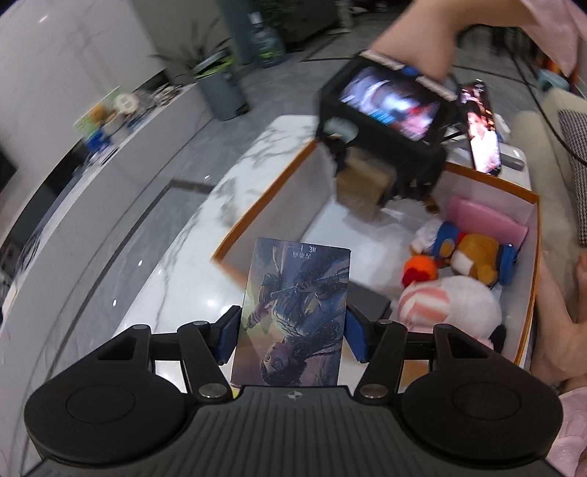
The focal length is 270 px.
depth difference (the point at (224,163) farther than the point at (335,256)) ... 46.6 inches
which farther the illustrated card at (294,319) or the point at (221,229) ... the point at (221,229)
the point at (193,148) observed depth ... 59.9 inches
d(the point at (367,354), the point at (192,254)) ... 16.7 inches
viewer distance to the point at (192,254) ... 18.3 inches
